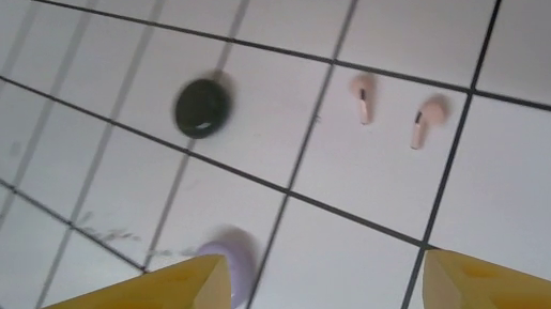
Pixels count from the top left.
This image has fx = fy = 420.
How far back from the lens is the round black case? around 329 millimeters
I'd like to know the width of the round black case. around 50 millimeters
